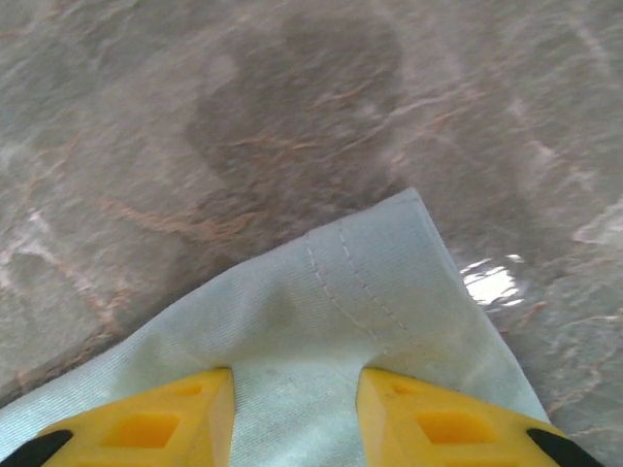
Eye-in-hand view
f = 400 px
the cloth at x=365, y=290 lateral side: right
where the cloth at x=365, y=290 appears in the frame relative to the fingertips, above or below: above
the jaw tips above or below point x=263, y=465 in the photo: above
